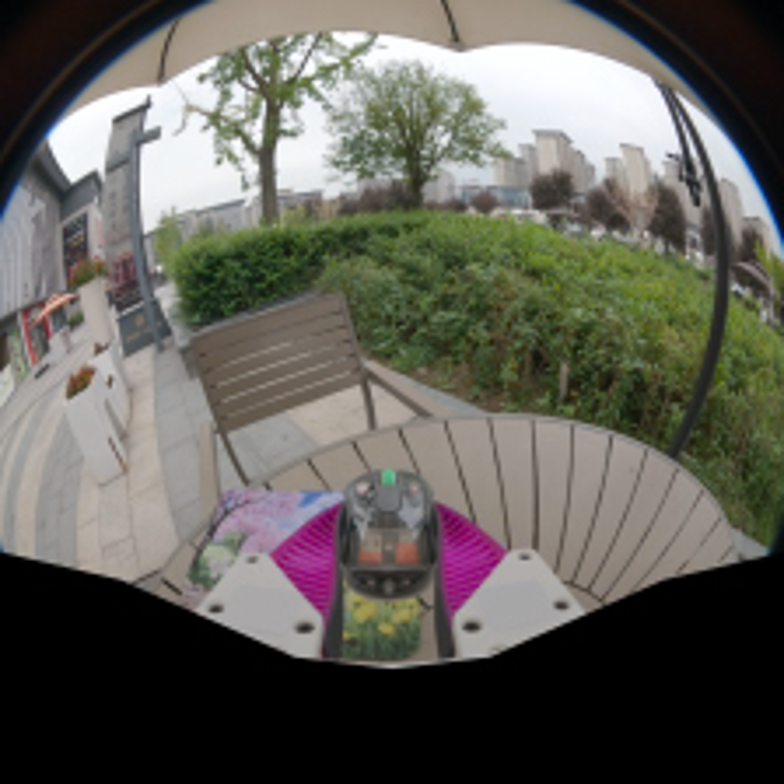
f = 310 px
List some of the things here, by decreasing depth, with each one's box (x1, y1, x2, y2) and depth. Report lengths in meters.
1. green tree: [154, 206, 182, 276], 3.442 m
2. brown slatted chair: [192, 294, 441, 483], 0.863 m
3. floral printed fabric: [182, 490, 343, 609], 0.342 m

